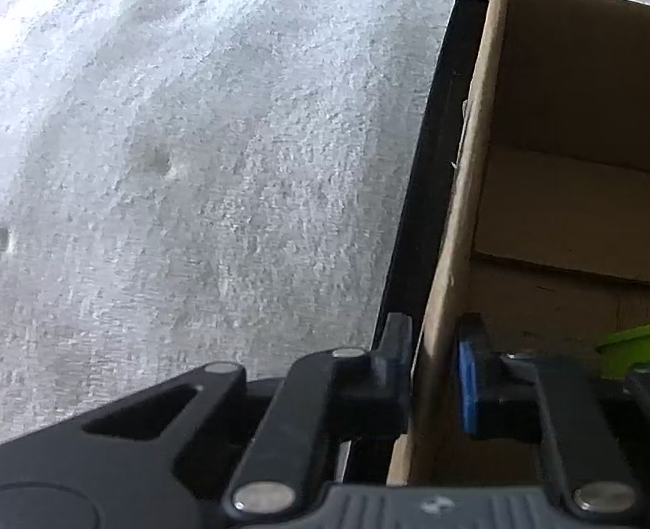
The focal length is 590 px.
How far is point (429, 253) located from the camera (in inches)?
9.09

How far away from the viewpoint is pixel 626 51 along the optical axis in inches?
7.58

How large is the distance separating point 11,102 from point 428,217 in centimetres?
29.7

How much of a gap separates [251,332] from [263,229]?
0.051 meters

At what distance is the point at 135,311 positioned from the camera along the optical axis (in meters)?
0.244

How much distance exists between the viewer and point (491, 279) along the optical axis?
223 millimetres

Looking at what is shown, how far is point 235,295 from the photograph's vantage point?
0.241 meters

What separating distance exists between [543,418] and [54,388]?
0.218 metres

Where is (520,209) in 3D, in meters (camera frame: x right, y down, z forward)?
(0.083, -0.023, 0.237)

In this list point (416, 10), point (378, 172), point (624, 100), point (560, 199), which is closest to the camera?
point (624, 100)

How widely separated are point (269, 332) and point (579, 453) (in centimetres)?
17.1

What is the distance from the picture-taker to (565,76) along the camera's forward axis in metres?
0.213

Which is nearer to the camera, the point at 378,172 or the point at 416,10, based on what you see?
the point at 378,172

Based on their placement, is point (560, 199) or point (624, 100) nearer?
point (624, 100)

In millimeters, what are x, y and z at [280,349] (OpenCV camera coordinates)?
(-18, 33, 225)

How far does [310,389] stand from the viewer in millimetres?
90

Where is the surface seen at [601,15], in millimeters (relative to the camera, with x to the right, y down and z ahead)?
(102, -93, 185)

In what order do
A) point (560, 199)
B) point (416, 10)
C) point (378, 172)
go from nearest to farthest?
point (560, 199), point (378, 172), point (416, 10)

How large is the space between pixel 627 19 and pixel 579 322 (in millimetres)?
119

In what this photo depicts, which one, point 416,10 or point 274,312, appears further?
point 416,10

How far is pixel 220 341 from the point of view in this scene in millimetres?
230

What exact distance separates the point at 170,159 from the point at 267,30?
12.1 centimetres

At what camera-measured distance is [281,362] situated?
0.728 feet
